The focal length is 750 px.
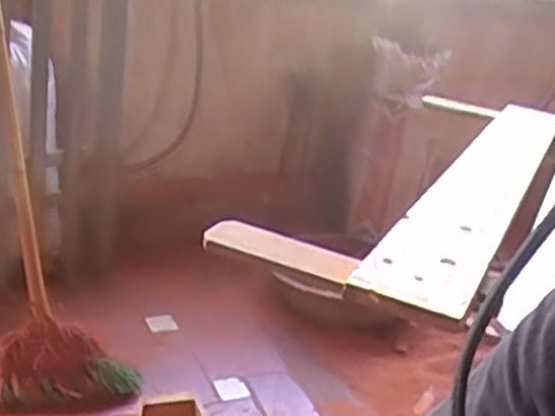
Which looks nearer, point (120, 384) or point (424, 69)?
point (120, 384)

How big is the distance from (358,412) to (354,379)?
0.485 ft

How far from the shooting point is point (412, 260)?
27.46 inches

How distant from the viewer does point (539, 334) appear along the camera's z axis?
29.5 centimetres

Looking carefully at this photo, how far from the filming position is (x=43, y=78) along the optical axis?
201.3cm

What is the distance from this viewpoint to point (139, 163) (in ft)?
8.28

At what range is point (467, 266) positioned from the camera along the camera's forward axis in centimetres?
70.8

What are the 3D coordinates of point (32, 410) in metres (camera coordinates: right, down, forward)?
(-0.523, 0.433, 1.599)

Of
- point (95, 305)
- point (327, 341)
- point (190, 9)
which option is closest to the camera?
point (95, 305)

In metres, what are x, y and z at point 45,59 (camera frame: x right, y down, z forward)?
(-0.615, -0.393, 1.978)

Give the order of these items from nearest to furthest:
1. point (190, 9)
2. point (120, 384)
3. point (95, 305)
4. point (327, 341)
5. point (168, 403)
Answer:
point (168, 403) < point (120, 384) < point (95, 305) < point (327, 341) < point (190, 9)

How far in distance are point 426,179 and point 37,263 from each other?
4.531ft

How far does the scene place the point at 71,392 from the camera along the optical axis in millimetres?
1665

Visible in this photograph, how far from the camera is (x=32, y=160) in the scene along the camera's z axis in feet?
6.56

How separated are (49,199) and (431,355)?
3.780ft

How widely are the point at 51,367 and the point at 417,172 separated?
1412mm

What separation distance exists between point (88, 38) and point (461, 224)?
151.9 centimetres

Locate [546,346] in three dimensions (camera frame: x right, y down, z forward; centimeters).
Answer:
(10.2, 5.3, 28.9)

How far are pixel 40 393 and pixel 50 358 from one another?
0.08 metres

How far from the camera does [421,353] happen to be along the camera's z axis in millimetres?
2049

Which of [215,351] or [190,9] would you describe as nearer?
[215,351]

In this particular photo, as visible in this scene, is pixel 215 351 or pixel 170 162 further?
pixel 170 162

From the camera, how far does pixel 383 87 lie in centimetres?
274.5
